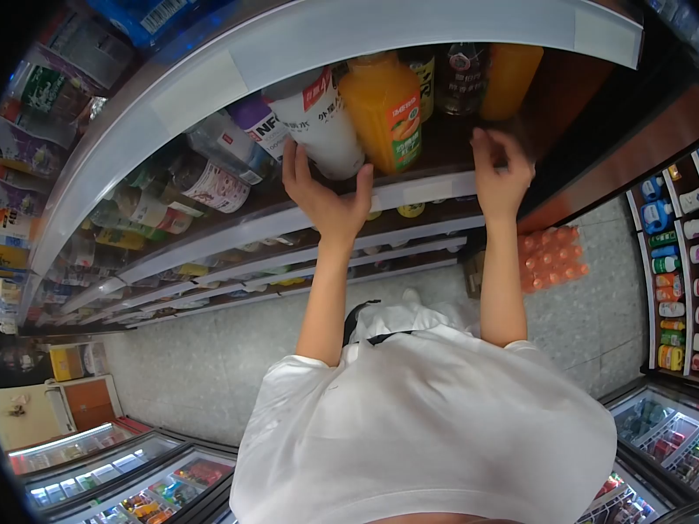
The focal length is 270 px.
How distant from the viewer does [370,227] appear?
24.68 inches

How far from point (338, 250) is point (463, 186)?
0.19 metres

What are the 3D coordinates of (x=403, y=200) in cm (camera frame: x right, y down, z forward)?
(7.2, -8.4, 35.3)

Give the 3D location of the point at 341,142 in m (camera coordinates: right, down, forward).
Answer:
(-0.011, -0.138, 0.288)

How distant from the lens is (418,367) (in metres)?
0.26

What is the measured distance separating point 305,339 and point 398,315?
17.7 centimetres

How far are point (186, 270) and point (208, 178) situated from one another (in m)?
0.50

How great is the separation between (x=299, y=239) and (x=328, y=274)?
32.9 centimetres

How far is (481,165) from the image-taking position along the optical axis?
249 mm

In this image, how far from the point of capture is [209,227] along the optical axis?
429 mm

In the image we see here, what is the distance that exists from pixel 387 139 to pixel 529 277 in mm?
628

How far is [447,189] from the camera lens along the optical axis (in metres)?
0.34

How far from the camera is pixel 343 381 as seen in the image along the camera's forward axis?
257mm

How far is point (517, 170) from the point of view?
0.23 meters

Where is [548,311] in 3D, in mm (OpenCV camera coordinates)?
(1080, 265, 1161)

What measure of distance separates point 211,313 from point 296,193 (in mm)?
1815

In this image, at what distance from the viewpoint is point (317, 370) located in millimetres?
344

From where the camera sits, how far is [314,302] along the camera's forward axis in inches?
14.75
